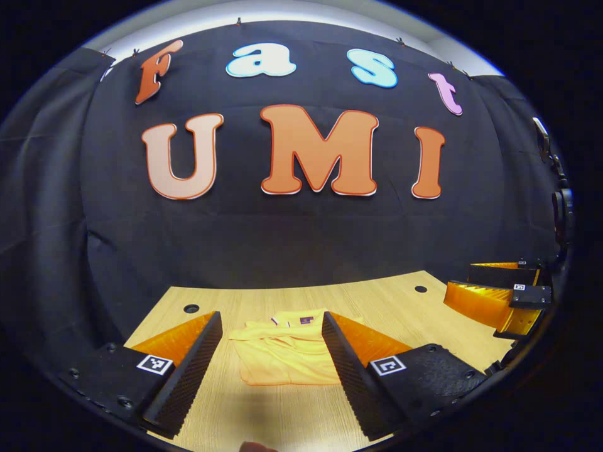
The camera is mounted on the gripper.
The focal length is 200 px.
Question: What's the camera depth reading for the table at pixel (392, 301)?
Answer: 62 centimetres

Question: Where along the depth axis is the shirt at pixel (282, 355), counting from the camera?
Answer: 39 centimetres

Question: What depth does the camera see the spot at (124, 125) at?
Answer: 41 centimetres

